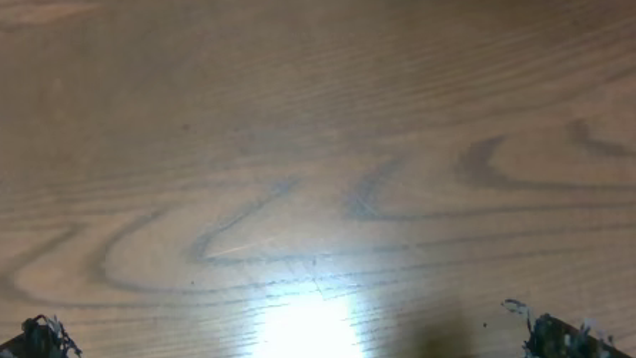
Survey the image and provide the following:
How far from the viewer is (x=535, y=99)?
354mm

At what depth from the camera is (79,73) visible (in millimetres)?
387

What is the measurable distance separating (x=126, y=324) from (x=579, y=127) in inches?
15.77

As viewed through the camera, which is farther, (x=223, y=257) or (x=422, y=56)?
(x=223, y=257)

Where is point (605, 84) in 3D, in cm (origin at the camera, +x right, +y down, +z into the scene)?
(20.5, -6.7, 34.8)

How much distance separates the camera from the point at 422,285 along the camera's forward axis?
369 millimetres

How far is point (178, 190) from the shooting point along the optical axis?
385 millimetres

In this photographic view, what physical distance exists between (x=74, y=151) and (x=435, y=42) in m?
0.313

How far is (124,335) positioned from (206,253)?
11.1 cm

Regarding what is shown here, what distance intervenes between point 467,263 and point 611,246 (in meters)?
0.102

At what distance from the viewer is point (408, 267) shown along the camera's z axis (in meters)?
0.369

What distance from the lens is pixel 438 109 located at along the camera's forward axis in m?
0.361

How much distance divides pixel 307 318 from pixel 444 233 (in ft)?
0.427

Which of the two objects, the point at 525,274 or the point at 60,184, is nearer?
the point at 525,274

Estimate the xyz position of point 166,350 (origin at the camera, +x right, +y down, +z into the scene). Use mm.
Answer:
(-134, 152, 395)

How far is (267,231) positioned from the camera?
1.243ft

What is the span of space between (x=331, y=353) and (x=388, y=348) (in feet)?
0.153

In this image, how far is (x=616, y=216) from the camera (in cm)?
35.2

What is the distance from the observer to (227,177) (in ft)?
1.246

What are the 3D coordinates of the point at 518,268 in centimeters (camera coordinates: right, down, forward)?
(15.2, 6.9, 36.1)

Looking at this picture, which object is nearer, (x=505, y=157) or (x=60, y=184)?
(x=505, y=157)
